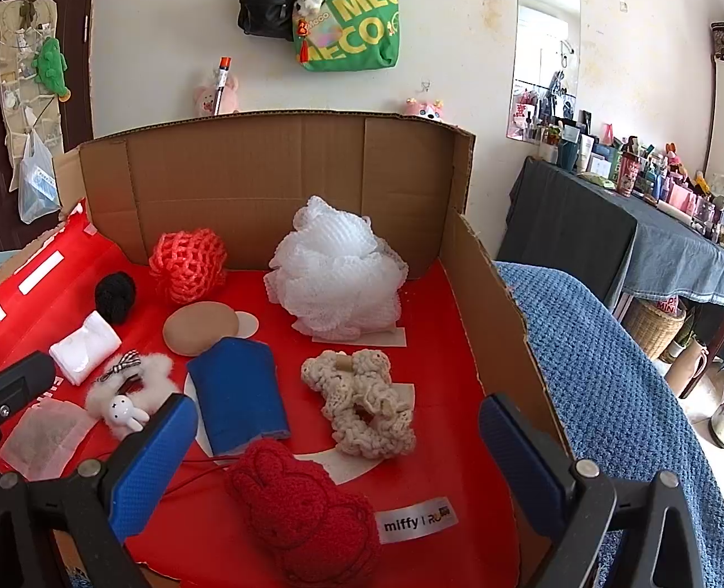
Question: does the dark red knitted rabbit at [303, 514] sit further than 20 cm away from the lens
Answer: Nope.

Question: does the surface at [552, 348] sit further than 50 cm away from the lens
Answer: Nope.

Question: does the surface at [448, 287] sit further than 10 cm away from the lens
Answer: Yep.

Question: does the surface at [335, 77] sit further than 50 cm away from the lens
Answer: Yep.

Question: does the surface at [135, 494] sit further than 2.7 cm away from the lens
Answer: Yep.

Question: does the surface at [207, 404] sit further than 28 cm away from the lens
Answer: Nope.

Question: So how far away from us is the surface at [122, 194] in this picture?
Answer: About 25.5 cm.

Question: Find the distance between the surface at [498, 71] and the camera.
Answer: About 98.4 cm.

